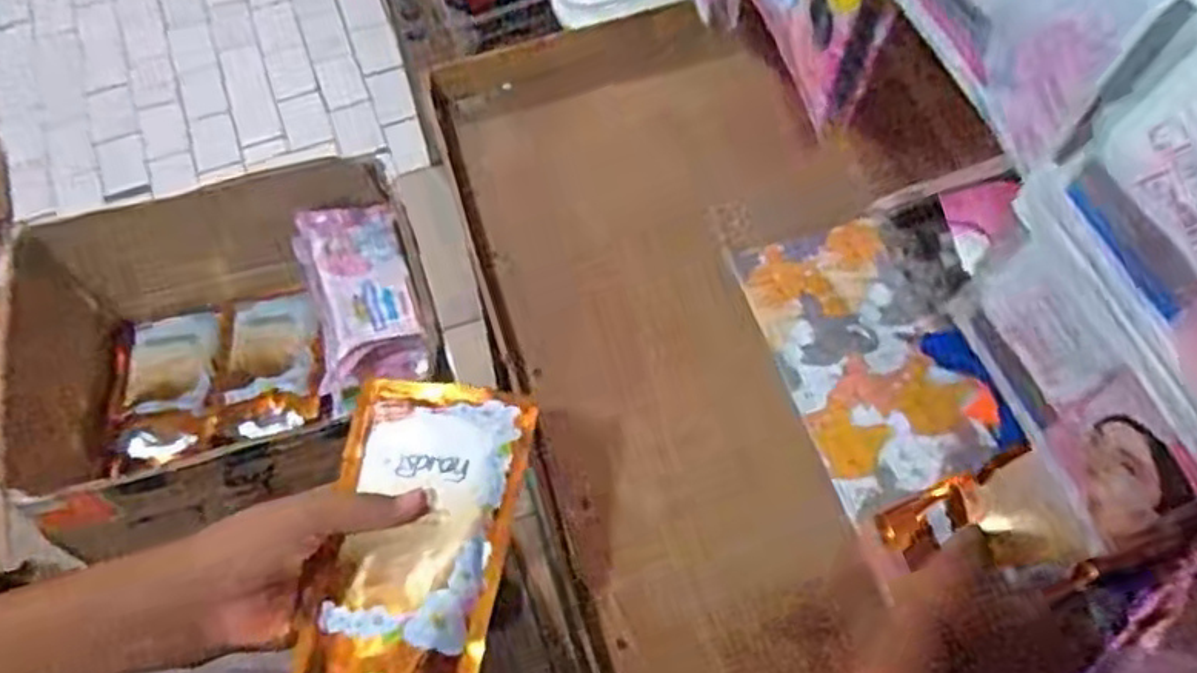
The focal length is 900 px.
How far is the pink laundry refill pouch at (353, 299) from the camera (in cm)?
85.1
